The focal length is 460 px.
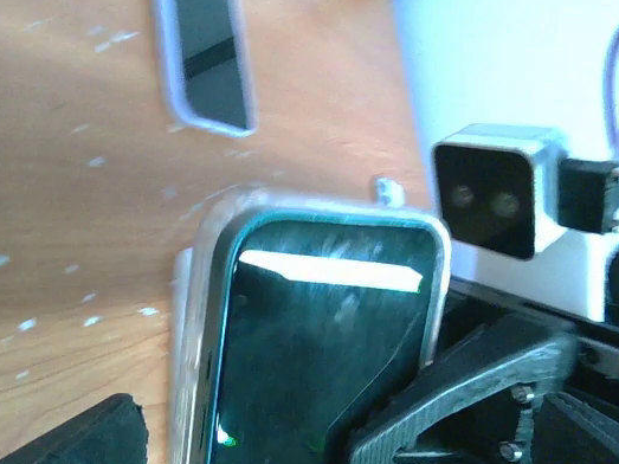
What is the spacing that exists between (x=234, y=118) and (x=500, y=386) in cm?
26.8

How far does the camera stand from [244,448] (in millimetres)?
109

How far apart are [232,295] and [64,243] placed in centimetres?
16.5

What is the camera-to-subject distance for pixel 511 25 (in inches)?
29.13

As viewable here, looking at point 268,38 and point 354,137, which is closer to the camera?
point 268,38

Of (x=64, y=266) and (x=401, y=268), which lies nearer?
(x=401, y=268)

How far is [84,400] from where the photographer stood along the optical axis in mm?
218

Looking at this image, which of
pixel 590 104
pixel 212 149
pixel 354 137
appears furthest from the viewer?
pixel 590 104

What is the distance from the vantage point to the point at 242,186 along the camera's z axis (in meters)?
0.35

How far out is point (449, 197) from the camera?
0.578ft

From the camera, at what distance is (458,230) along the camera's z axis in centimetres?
17.9

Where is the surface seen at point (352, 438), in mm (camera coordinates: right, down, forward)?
(12, 56, 122)

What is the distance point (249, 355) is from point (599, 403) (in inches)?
4.89

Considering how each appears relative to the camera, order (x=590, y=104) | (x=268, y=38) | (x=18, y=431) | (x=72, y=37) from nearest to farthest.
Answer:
(x=18, y=431), (x=72, y=37), (x=268, y=38), (x=590, y=104)

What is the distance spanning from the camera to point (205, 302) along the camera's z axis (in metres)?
0.10

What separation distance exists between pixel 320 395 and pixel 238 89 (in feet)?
0.93

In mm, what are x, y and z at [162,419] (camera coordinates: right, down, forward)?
(-80, 102, 251)

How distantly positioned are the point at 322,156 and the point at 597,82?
1.592ft

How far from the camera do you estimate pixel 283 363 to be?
0.359 feet

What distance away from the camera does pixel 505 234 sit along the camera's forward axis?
16.2 cm

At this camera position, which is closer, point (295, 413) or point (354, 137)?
point (295, 413)

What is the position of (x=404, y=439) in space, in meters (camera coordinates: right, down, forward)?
(0.027, 0.059, 0.127)

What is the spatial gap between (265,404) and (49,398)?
0.478 ft
